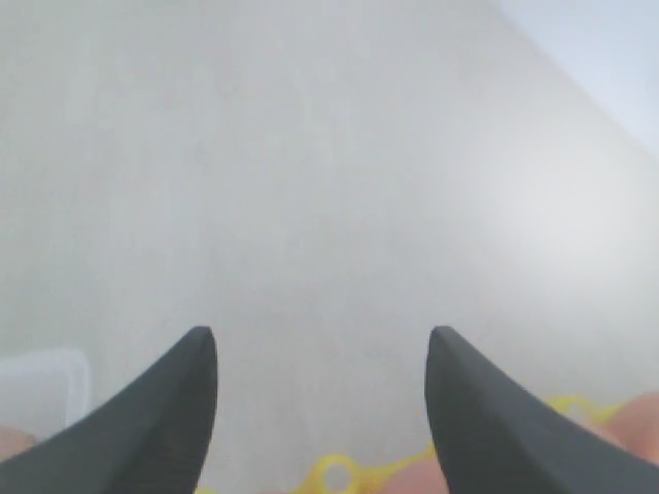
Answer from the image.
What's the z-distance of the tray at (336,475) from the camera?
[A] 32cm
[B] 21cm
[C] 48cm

B

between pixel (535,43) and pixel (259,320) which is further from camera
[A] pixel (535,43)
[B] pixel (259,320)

A

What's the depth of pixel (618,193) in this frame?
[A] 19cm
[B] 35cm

B

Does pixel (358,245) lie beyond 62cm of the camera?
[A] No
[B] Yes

A

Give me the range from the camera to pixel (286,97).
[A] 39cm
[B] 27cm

A

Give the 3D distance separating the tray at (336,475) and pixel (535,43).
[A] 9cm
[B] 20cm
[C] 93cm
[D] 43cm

D

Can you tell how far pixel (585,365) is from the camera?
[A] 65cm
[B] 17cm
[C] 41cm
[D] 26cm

D

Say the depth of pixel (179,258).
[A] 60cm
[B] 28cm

B

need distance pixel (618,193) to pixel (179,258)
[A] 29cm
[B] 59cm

A

